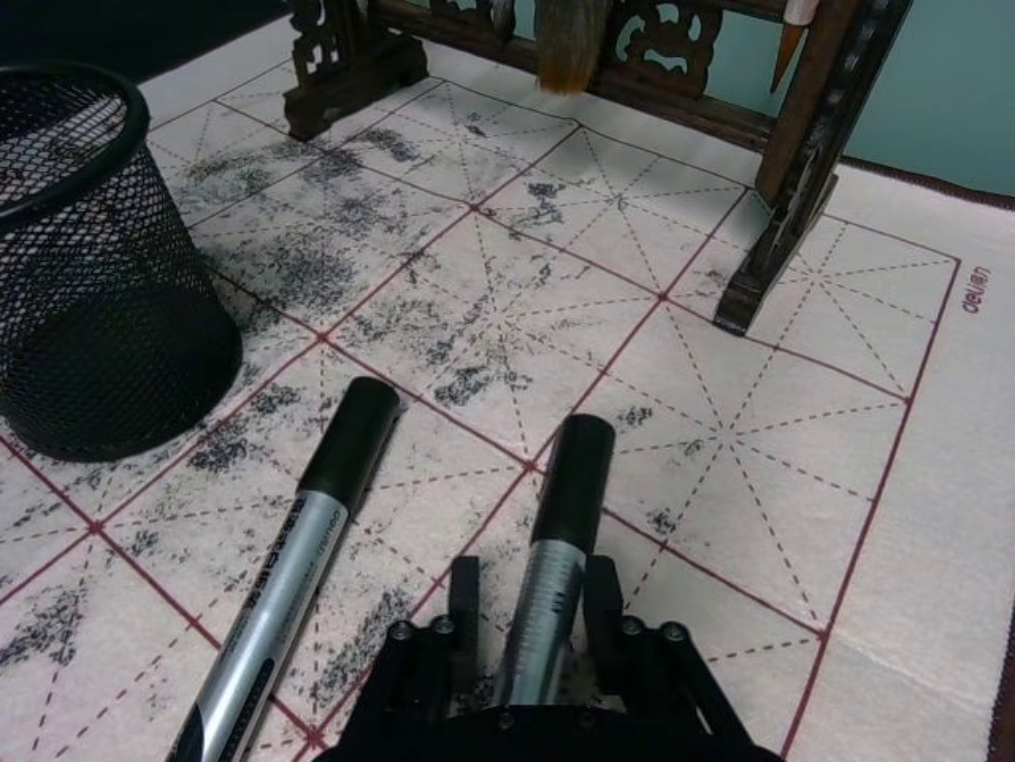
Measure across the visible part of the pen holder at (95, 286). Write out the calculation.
True span ≈ 12.2 cm
Edges: (121, 78), (121, 457)
Apparent span = 457 - 78 = 379 px
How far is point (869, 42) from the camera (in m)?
0.195
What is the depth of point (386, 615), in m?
0.183
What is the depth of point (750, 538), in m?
0.196
